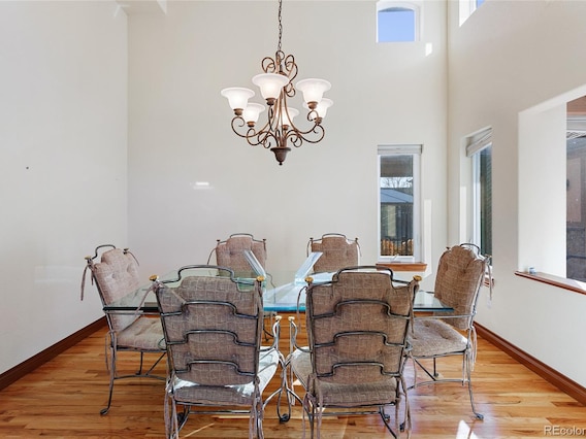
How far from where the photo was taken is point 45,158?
2.70 meters

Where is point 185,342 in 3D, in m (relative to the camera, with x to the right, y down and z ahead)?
(-0.46, 0.53, 1.44)

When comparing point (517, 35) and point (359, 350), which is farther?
point (517, 35)

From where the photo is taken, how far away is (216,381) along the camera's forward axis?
4.85 feet

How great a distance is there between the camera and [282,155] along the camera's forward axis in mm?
2448

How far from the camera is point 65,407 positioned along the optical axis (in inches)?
82.5

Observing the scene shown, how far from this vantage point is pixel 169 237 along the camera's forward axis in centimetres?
399

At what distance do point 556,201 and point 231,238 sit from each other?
271cm

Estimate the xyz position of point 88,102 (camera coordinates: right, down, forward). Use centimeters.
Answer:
(-199, -114, 325)

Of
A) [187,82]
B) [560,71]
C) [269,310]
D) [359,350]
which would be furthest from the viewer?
[187,82]

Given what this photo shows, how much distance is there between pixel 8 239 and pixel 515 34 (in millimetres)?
4132

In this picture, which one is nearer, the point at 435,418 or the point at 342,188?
the point at 435,418

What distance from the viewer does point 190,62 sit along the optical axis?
394 cm

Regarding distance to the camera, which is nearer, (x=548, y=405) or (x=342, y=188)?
(x=548, y=405)

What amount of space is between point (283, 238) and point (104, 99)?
2.42 metres

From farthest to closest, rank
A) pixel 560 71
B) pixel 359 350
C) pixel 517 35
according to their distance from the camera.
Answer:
pixel 517 35 > pixel 560 71 > pixel 359 350

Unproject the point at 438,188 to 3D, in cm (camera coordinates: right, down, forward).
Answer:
(168, -36, 401)

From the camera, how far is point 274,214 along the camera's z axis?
3.98 meters

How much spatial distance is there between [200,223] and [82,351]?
1717 mm

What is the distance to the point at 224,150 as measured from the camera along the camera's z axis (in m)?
3.96

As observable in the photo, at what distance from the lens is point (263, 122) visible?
394cm

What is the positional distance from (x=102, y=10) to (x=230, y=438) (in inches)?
158

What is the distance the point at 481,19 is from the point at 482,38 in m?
0.18
